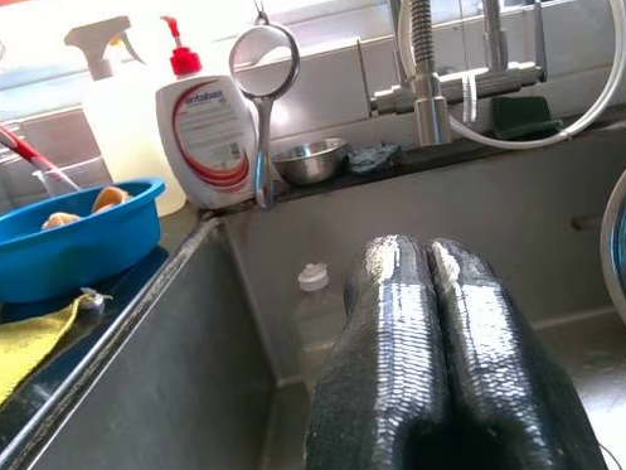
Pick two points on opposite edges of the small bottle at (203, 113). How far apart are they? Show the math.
Physical size ~ 16.0 cm
Endpoints: (191, 50), (222, 207)
Size in pixels = sqrt((222 - 191)**2 + (207 - 50)**2) = 160 px
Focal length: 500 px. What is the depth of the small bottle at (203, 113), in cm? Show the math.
Depth = focal length * physical size / size in pixels = 500 * 16.0 / 160 = 50.0 cm
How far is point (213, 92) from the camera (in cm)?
50.1
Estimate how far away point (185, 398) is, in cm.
36.2
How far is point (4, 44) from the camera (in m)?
0.522
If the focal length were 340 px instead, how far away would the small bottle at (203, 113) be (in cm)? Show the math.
Depth = focal length * physical size / size in pixels = 340 * 16.0 / 160 = 34.0 cm
